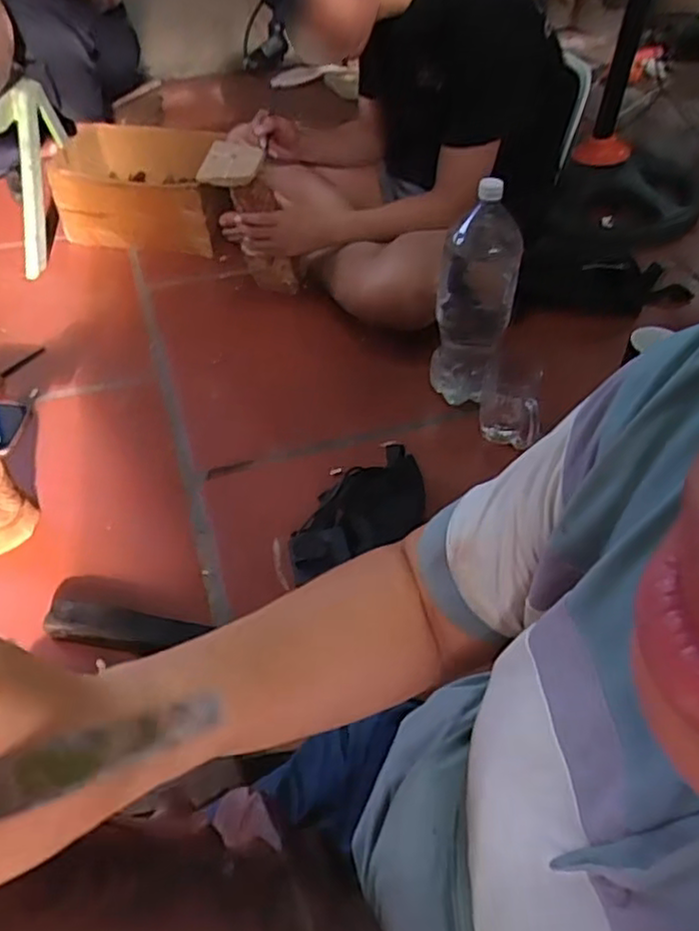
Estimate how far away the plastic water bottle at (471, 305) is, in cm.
96.7
